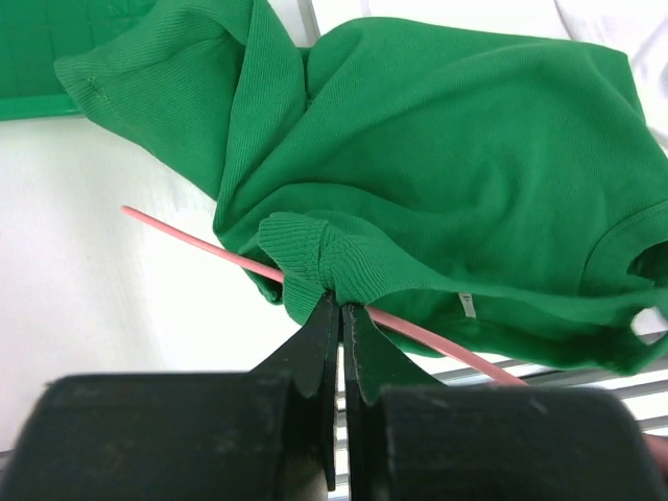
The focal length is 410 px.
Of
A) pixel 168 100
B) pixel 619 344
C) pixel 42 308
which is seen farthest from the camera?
pixel 42 308

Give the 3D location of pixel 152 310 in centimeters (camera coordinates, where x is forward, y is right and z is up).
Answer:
(29.9, -13.8, -4.4)

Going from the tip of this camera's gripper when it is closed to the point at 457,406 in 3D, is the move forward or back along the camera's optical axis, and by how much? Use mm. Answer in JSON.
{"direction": "back", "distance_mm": 117}

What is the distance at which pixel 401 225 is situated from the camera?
0.236 metres

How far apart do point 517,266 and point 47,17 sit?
349 mm

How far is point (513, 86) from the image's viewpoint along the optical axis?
0.835ft

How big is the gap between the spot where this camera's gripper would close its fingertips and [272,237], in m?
0.038

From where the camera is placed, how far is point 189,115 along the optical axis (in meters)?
0.230

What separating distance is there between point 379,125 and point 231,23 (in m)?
0.098

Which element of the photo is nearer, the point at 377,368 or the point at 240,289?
the point at 377,368

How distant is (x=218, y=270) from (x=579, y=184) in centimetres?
25.6

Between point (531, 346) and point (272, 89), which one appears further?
point (531, 346)

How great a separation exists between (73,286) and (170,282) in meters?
0.072

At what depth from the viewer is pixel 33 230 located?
11.40 inches

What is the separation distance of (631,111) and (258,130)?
0.233 meters

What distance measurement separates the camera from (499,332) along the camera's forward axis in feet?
0.876

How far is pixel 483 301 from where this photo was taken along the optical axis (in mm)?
264

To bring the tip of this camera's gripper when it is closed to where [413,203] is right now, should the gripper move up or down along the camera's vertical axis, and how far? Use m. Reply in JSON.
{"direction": "up", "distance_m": 0.050}

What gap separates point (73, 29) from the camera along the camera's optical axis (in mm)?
269

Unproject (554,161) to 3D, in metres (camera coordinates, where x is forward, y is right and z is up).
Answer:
(0.265, 0.141, 0.059)

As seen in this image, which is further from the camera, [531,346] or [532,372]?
[532,372]

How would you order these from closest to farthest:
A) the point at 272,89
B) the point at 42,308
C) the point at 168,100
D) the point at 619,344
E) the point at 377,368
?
the point at 377,368, the point at 168,100, the point at 272,89, the point at 619,344, the point at 42,308

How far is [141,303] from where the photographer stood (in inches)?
11.75

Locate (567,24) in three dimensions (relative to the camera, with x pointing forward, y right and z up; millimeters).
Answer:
(276, 156, 155)

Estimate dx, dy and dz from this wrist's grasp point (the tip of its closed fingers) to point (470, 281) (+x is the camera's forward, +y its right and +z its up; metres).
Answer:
(0.100, 0.079, 0.001)

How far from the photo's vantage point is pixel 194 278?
0.973ft

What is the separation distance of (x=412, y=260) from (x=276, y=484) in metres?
0.144
